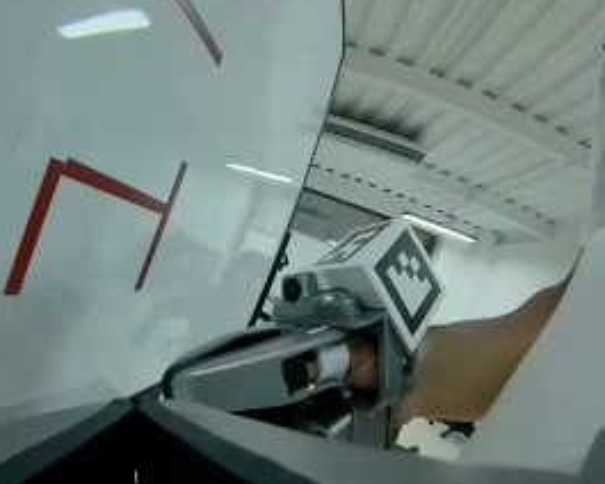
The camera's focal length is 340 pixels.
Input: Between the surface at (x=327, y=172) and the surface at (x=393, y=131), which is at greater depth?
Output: The surface at (x=327, y=172).
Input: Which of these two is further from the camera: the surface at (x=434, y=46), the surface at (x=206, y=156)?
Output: The surface at (x=434, y=46).
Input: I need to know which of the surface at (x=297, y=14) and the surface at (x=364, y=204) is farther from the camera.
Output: The surface at (x=364, y=204).
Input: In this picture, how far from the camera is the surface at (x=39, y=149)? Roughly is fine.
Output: 13 cm.
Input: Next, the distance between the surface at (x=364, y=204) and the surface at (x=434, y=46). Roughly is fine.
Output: 344 cm.
